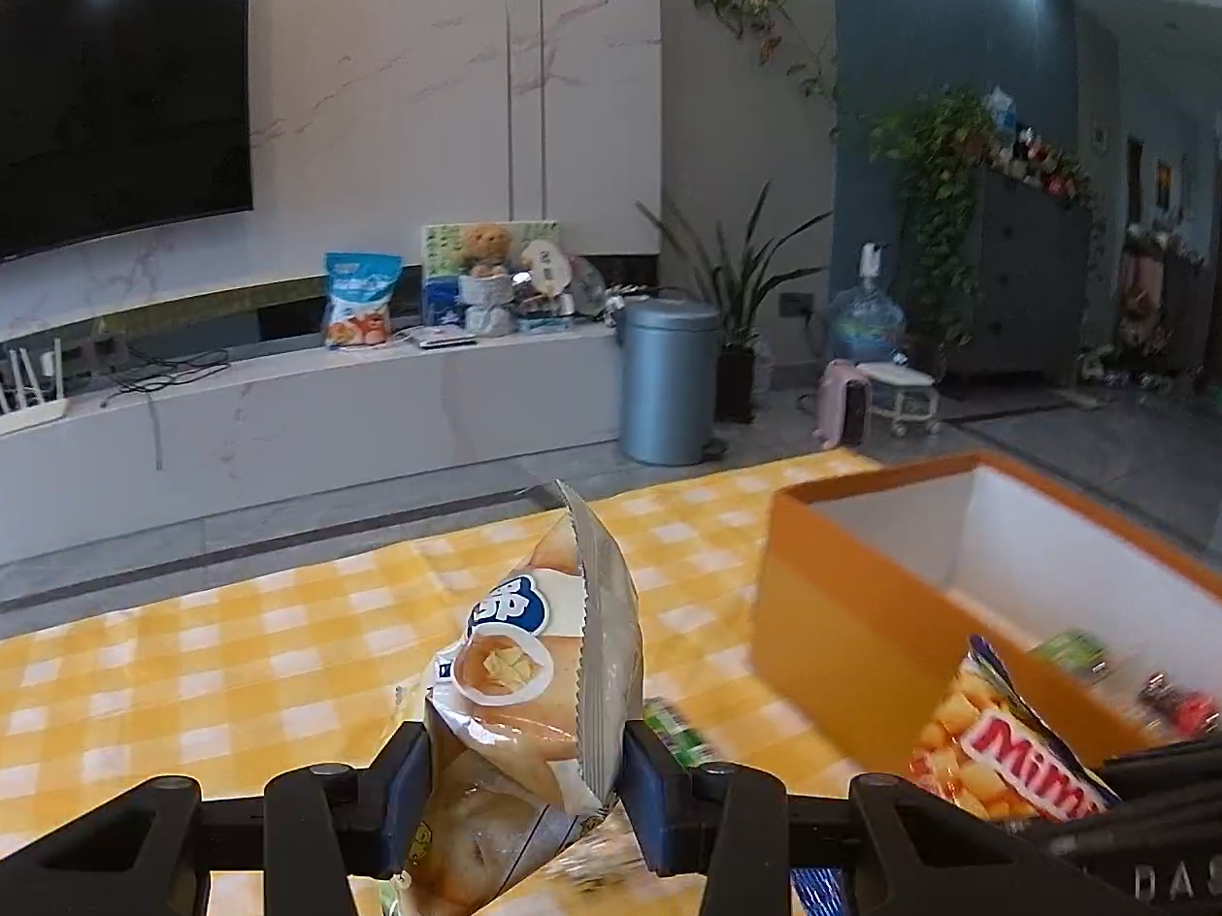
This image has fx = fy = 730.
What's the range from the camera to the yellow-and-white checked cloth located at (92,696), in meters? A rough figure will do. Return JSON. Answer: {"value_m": 0.41}
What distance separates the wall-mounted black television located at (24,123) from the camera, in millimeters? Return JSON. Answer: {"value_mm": 1102}
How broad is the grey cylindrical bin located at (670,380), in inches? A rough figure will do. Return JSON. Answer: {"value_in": 10}
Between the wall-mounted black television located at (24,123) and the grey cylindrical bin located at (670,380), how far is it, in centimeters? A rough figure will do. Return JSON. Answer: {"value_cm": 170}
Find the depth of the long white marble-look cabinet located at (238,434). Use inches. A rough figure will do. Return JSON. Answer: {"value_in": 61}
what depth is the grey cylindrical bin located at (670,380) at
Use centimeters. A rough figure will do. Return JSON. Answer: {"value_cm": 172}
